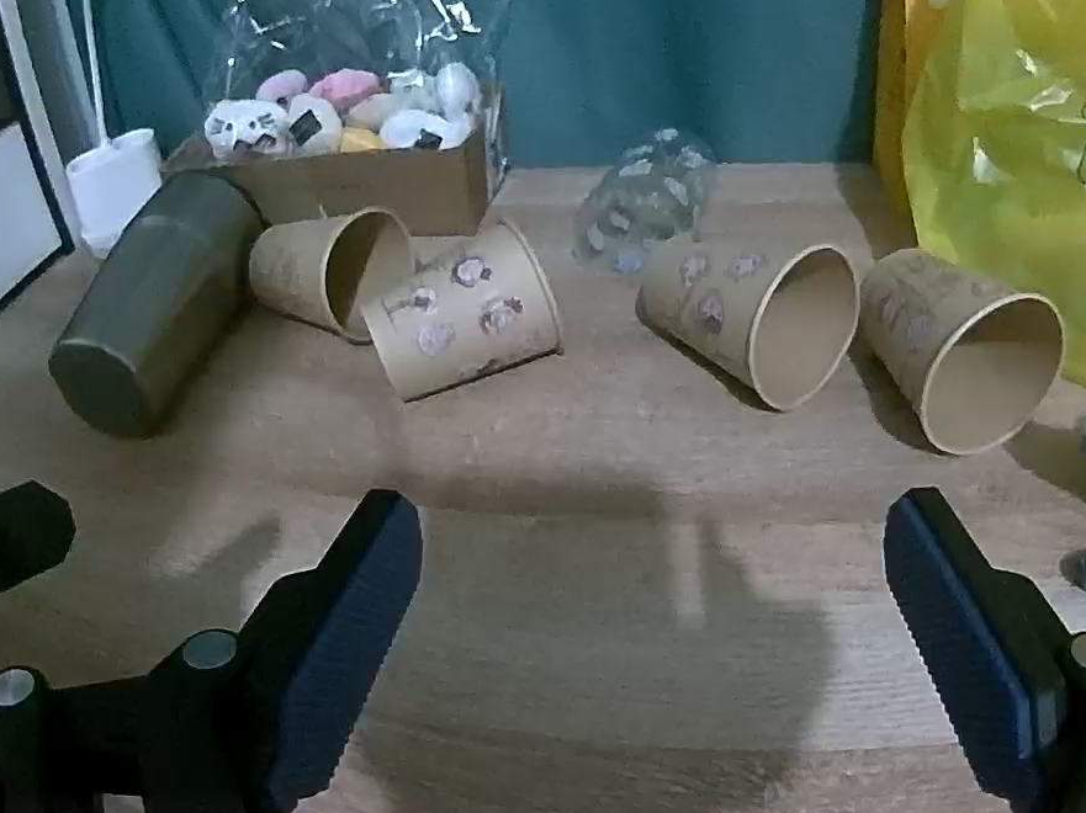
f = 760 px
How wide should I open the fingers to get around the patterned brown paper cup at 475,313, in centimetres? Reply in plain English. The patterned brown paper cup at 475,313 has a width of 5.8 cm.
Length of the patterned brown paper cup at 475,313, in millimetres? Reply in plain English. The span of the patterned brown paper cup at 475,313 along its longest direction is 83 mm.
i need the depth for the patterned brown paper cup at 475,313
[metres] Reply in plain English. The z-distance from the camera to the patterned brown paper cup at 475,313 is 0.330 m.
